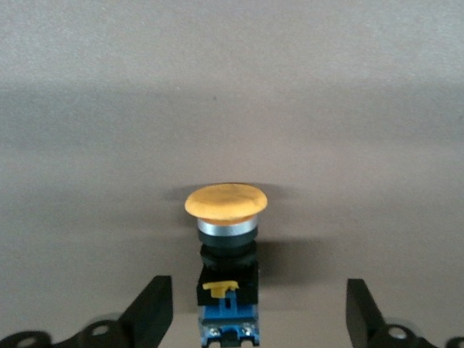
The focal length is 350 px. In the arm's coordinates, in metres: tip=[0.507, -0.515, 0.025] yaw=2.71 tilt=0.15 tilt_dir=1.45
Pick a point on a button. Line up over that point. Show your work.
Button: at (227, 258)
Going straight down, the gripper lands at: (259, 301)
Error right in the image ≈ -0.015 m
Error up in the image ≈ 0.021 m
Image right, in the arm's axes = (cos(yaw), sin(yaw)) = (cos(2.71), sin(2.71)) = (-0.908, 0.418)
Image up, in the arm's axes = (-sin(yaw), cos(yaw)) = (-0.418, -0.908)
Move = error right × image right + error up × image up = -0.015 × (-0.908, 0.418) + 0.021 × (-0.418, -0.908) = (0.005, -0.025) m
New position = tip + move = (0.507, -0.515) + (0.005, -0.025) = (0.512, -0.540) m
Distance to move = √(0.005² + (-0.025)²) = 0.025 m
Already lined up (within 0.02 m)? 0.025 ≥ 0.02, so no
